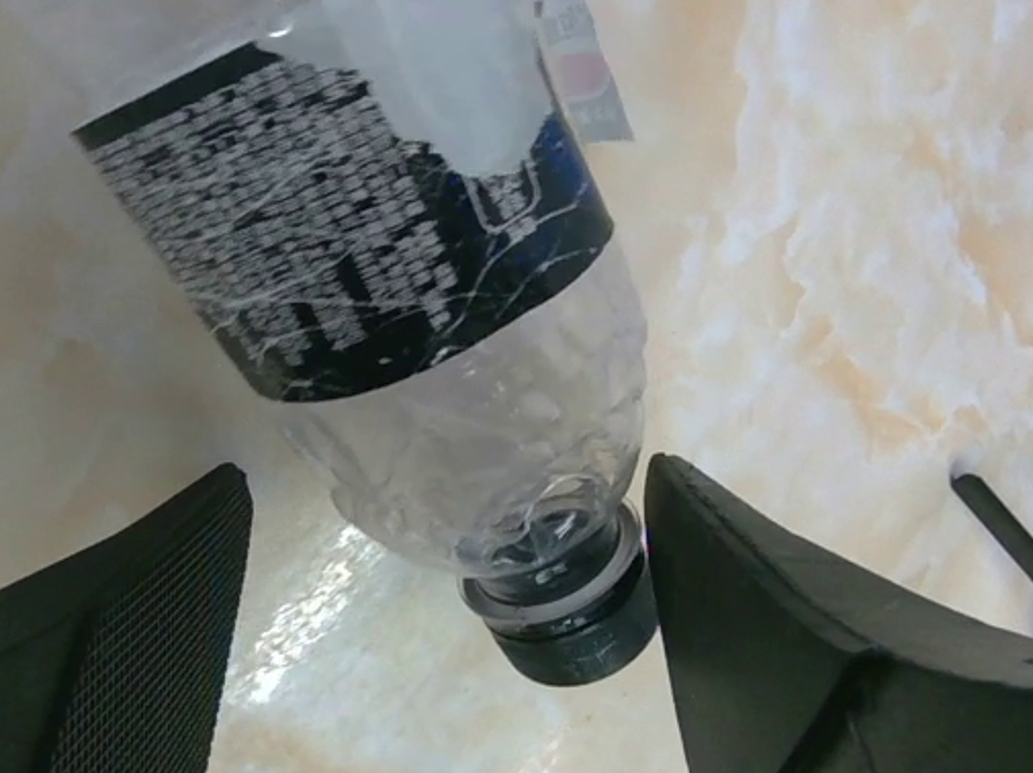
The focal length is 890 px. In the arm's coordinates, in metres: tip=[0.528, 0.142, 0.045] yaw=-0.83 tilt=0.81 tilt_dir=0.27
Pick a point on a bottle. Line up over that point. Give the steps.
Bottle: at (281, 15)
Where the gripper would land: (450, 479)
Gap right in the image ≈ -0.036 m
Gap up in the image ≈ 0.064 m
Image right, in the arm's axes = (cos(yaw), sin(yaw)) = (cos(-0.83), sin(-0.83)) = (0.675, -0.738)
Image up, in the arm's axes = (-sin(yaw), cos(yaw)) = (0.738, 0.675)
Move = gap right × image right + gap up × image up = -0.036 × (0.675, -0.738) + 0.064 × (0.738, 0.675) = (0.023, 0.070) m
Target = tip + move = (0.528, 0.142) + (0.023, 0.070) = (0.551, 0.212) m
Distance to move = √(0.023² + 0.070²) = 0.074 m
Lined up to begin with (within 0.02 m)? 0.074 ≥ 0.02, so no
